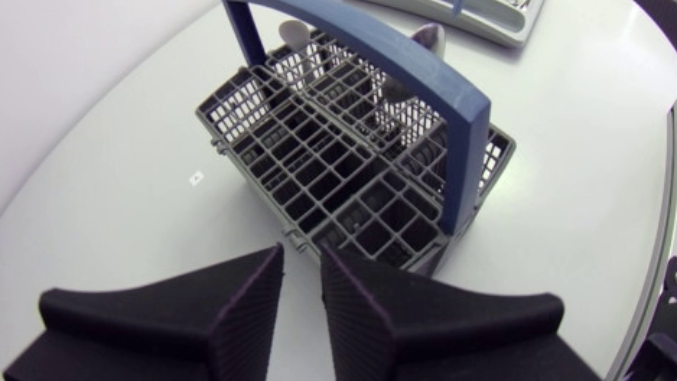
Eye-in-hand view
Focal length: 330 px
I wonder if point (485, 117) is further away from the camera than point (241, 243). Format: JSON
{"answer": false}
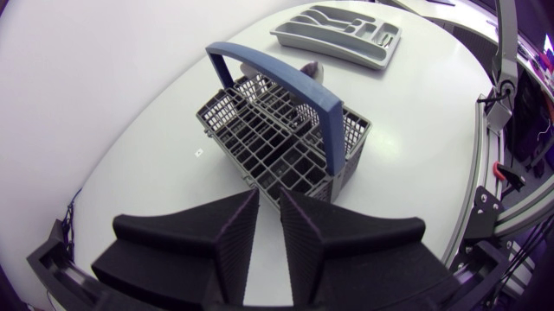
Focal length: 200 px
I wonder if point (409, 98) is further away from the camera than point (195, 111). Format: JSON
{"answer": false}
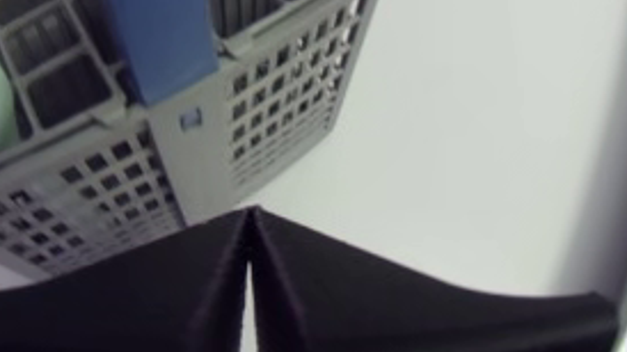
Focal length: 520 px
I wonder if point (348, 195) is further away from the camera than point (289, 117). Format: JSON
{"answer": true}
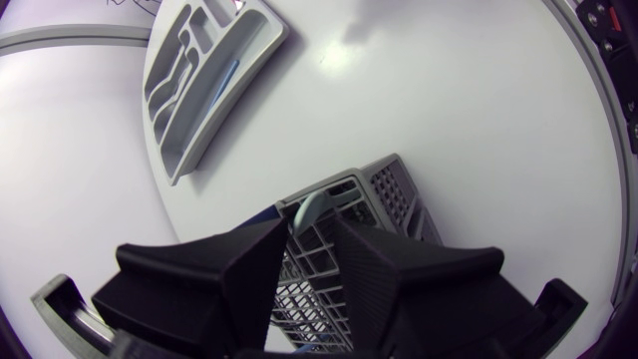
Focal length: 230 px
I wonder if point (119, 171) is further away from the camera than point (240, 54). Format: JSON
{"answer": true}
